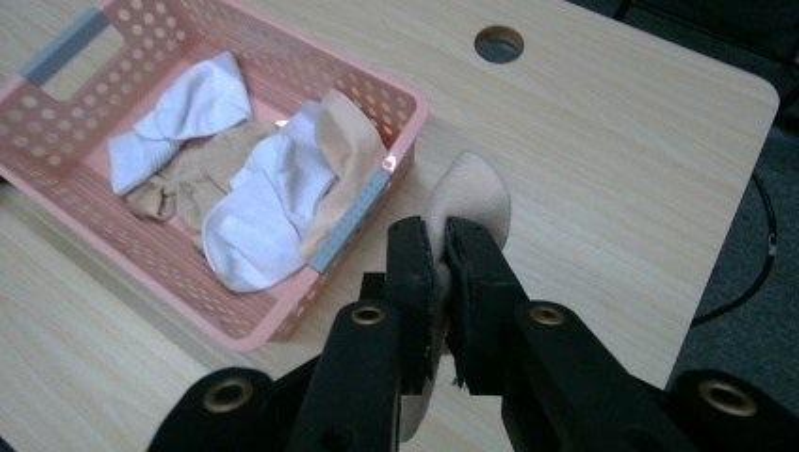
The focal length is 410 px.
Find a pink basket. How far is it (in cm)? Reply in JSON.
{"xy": [176, 32], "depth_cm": 39.8}
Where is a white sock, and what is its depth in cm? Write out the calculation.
Location: (204, 104)
Edge pixels: (111, 158), (242, 79)
Size in the image = sqrt((242 - 111)^2 + (158 - 79)^2) = 153 px
Actual size: about 13.8 cm
Distance = focal length * actual size / size in the image = 410 * 13.8 / 153 = 37.0 cm
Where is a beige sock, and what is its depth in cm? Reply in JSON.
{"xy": [347, 138], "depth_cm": 29.7}
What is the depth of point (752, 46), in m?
1.113
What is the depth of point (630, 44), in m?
0.399
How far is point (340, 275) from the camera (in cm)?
33.5
